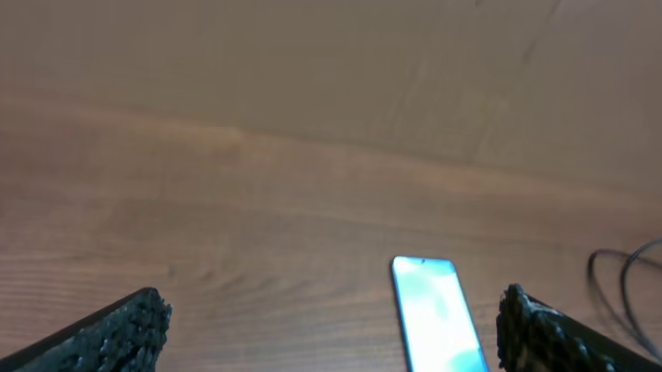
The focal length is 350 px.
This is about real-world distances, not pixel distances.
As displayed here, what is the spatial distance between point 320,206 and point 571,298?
32.2 cm

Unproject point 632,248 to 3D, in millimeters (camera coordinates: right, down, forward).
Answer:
(444, 93, 506)

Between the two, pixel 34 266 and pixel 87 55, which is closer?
pixel 34 266

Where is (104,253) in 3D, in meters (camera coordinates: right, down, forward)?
(-0.220, 0.065, 0.345)

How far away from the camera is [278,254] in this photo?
1.257 feet

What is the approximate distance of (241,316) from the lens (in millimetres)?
324

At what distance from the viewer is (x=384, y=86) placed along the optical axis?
502 millimetres

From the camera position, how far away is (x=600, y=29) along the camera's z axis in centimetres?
45.2

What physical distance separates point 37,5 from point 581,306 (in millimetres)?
751

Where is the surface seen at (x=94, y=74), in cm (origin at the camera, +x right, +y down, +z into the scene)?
(-32.7, -15.5, 48.9)

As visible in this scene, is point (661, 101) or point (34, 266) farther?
point (661, 101)

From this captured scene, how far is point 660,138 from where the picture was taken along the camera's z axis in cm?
56.4

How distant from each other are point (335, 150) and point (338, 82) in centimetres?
10.2

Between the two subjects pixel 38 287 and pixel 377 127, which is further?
pixel 377 127

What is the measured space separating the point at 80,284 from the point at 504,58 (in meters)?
0.556

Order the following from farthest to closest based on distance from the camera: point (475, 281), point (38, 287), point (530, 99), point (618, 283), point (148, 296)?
point (530, 99), point (618, 283), point (475, 281), point (38, 287), point (148, 296)

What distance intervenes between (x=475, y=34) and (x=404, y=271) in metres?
0.321

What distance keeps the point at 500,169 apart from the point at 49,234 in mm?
626

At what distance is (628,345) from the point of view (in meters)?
0.381

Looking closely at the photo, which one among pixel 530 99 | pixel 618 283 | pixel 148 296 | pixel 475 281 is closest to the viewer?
pixel 148 296

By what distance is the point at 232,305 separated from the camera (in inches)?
13.01

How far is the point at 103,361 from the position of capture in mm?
74

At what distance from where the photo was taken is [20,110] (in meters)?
0.476
